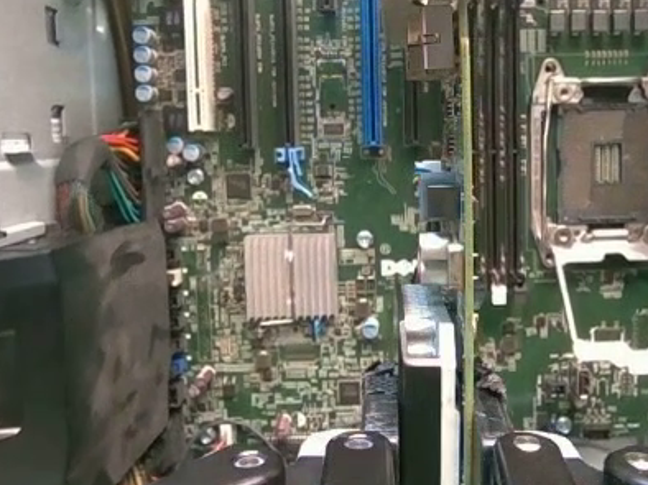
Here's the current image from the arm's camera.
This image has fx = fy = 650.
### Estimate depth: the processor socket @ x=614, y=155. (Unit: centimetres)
Roughly 30.5 cm.

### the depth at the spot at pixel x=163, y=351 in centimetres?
Close to 30.9 cm.

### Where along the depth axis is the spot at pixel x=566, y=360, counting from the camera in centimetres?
It's 32.4 cm away.

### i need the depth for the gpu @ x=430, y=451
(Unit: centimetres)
Roughly 12.5 cm.

